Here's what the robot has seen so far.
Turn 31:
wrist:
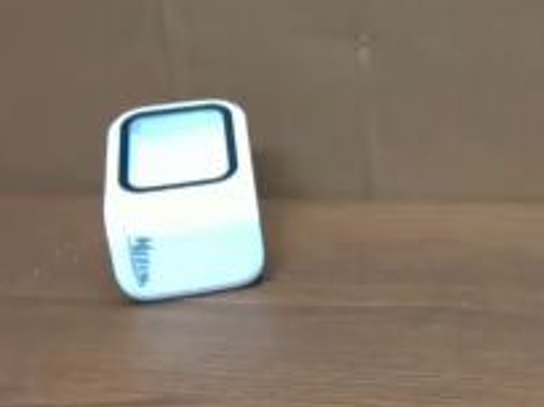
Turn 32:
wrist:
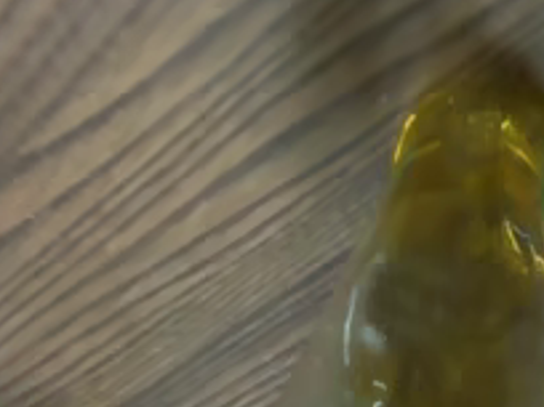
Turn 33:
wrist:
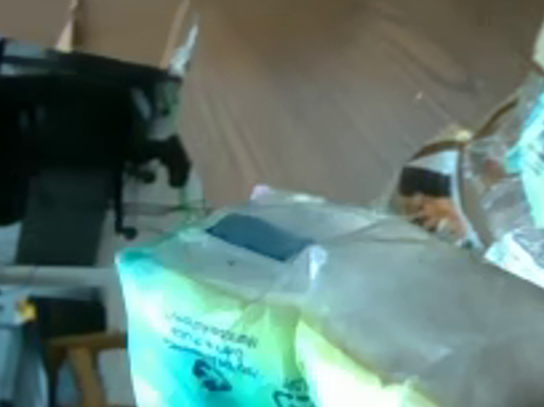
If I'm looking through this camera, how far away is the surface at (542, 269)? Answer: 0.341 metres
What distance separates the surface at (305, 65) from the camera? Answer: 0.657 metres
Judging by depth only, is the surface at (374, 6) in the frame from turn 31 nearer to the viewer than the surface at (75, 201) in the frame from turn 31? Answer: Yep
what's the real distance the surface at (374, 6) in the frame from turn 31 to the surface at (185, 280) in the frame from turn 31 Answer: 0.229 metres
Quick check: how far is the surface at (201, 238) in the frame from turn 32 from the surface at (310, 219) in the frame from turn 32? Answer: 0.032 metres
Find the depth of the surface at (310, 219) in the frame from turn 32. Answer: 0.229 metres
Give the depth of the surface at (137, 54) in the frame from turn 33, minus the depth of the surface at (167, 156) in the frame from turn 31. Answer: 0.332 metres
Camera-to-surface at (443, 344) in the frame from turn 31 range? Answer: 0.461 metres
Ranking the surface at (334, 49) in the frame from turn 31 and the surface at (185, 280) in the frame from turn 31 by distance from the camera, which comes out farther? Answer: The surface at (334, 49) in the frame from turn 31
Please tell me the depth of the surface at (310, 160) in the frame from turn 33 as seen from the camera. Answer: 0.637 metres
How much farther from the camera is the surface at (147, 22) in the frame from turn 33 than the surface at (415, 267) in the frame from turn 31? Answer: 0.336 metres
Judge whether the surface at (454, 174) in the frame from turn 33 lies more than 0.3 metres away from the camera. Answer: Yep
